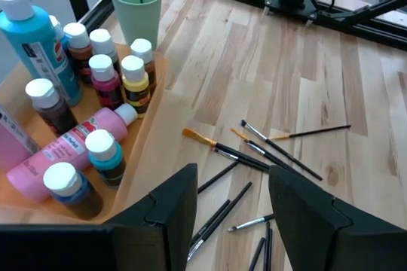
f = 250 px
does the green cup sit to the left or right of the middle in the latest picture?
left
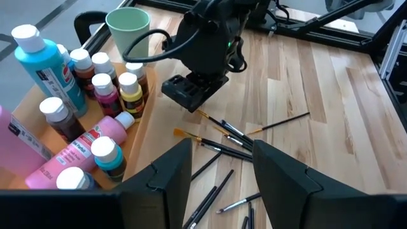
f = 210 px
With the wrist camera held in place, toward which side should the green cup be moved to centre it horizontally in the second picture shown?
right
